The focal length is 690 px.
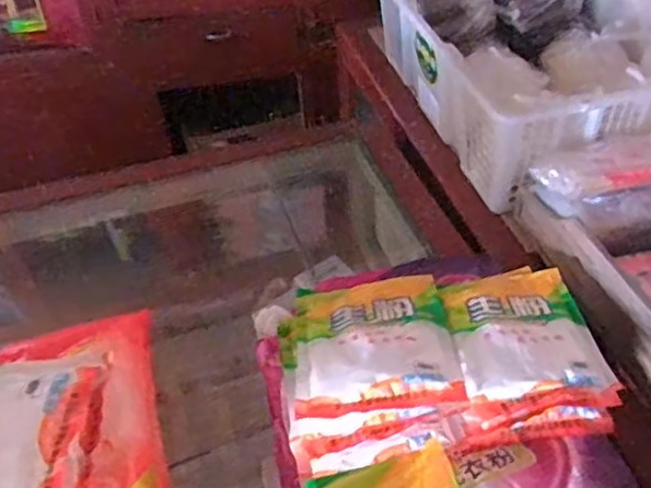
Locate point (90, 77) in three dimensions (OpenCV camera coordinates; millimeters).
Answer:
(-533, -389, 1679)

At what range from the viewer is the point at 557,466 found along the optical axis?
53.4cm

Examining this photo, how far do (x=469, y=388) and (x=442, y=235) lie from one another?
299mm

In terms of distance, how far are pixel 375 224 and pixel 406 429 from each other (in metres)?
0.526

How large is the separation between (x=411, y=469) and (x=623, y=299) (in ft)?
1.080

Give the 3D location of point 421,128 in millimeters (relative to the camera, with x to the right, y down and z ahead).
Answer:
(139, -165, 970)

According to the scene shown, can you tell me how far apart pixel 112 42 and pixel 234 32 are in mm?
265

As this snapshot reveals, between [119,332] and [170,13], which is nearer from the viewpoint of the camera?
[119,332]

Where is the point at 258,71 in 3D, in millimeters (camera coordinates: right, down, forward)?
(-155, -416, 1683)

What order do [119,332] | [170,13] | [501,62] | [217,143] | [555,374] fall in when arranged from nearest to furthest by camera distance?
[555,374], [119,332], [501,62], [170,13], [217,143]

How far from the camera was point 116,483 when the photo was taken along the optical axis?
52.6 cm

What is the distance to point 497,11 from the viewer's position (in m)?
0.948

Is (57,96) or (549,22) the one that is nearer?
(549,22)

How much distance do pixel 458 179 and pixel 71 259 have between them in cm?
140.0

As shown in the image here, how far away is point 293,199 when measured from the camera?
1.939 meters

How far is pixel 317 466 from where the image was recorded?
547 millimetres

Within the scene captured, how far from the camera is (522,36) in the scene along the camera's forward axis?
936 mm

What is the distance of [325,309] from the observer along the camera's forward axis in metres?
0.663

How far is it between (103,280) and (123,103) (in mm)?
553

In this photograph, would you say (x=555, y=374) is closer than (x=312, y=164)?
Yes

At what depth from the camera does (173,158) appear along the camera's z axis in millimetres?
1845

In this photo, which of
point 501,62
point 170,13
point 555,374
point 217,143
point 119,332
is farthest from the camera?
point 217,143

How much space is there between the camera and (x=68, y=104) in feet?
5.629
